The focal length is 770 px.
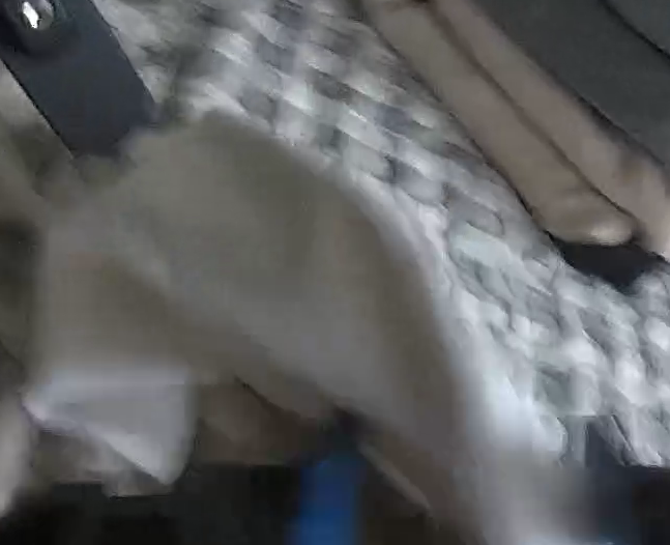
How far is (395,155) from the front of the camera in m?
0.290

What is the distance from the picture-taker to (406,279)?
0.125 meters

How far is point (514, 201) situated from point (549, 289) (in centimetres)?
4.2

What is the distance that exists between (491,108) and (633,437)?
0.446 ft

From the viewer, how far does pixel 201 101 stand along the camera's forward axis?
0.819ft

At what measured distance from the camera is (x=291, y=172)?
0.137 meters

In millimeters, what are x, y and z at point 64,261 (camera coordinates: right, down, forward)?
(-53, -2, 143)

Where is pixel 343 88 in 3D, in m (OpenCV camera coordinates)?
(0.002, -0.072, 0.299)

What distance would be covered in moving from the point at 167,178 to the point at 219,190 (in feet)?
0.038

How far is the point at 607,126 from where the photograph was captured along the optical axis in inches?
10.00

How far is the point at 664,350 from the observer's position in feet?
1.005

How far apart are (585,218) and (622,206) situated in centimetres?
1.5

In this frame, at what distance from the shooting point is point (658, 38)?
225mm

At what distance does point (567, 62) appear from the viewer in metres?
0.250

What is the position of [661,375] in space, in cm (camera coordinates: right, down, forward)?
(13.3, 4.4, 29.6)

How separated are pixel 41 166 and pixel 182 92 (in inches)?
2.71

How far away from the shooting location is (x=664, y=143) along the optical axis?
0.239 m
